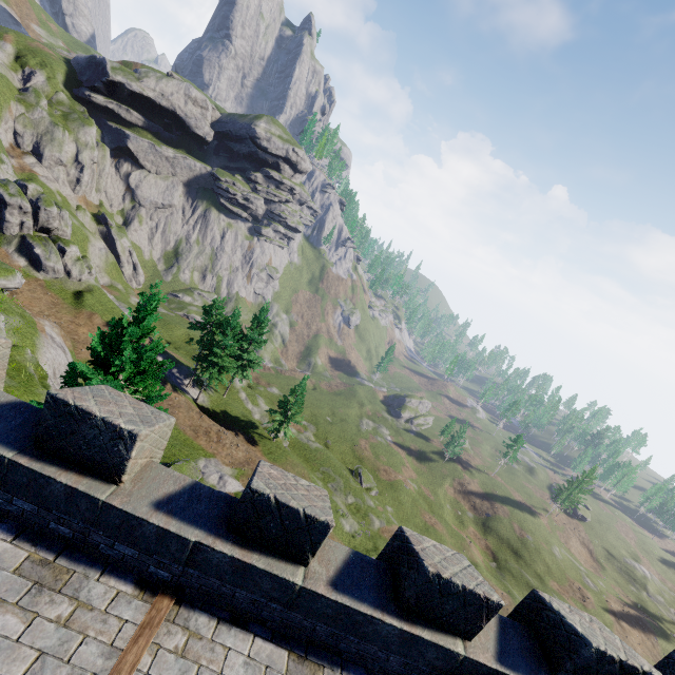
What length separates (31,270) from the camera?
3775cm

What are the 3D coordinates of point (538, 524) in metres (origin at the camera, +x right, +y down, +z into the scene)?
(41.08, 38.27, 69.00)

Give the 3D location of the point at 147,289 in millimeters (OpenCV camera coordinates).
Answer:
(-38215, -9633, 67750)

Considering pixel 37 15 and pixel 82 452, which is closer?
pixel 82 452

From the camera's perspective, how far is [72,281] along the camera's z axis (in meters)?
40.1

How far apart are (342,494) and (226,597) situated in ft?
144

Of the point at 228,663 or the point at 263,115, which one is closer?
the point at 228,663

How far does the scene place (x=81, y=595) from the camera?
14.5 feet

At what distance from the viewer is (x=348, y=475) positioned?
5031cm

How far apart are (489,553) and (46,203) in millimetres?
81866

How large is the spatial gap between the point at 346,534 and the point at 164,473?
122 ft

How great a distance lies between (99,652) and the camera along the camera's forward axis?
13.3 ft

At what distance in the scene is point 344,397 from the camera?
3078 inches

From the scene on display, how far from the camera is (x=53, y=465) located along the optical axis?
466 cm

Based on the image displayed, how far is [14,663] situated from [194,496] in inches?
90.9

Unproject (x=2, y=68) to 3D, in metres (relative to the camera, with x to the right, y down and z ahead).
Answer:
(-53.86, -43.34, 54.28)

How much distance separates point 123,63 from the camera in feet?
235

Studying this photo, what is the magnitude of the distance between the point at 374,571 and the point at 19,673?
4486 millimetres

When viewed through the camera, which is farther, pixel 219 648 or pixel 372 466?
pixel 372 466

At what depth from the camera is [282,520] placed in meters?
4.85

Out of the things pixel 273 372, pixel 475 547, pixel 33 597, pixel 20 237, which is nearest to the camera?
pixel 33 597

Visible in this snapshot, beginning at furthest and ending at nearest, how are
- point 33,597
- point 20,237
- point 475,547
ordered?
point 475,547, point 20,237, point 33,597

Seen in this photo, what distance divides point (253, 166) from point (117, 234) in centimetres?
3487
